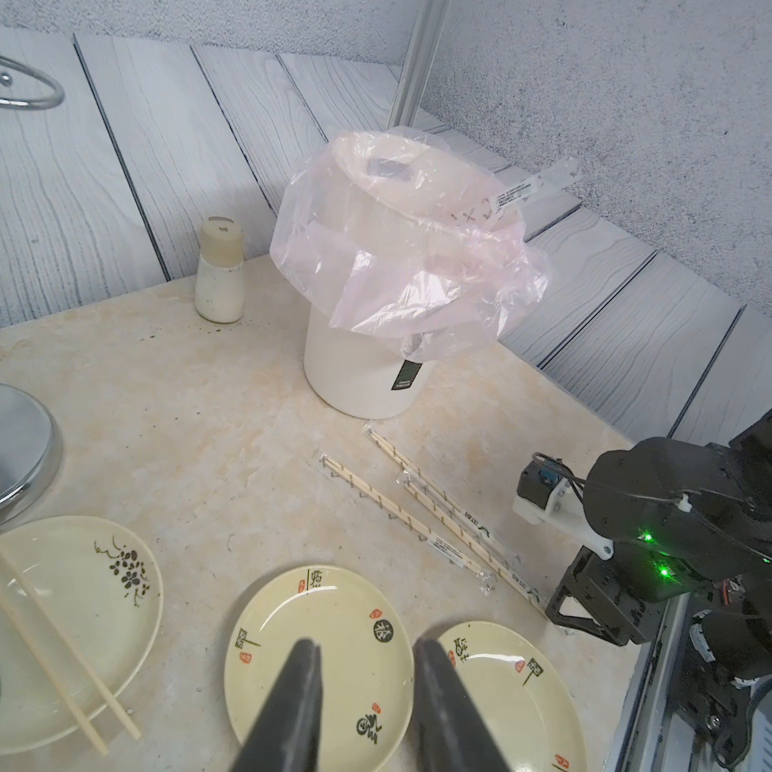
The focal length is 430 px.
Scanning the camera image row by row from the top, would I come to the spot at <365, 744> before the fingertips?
no
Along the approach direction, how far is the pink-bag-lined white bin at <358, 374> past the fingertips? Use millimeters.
378
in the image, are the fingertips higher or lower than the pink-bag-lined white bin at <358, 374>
lower
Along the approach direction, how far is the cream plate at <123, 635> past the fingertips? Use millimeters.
154
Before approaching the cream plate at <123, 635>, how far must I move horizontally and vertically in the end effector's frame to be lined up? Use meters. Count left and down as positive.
(0.174, 0.200)
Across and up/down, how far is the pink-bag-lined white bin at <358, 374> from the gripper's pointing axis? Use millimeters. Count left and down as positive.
(-5, 95)
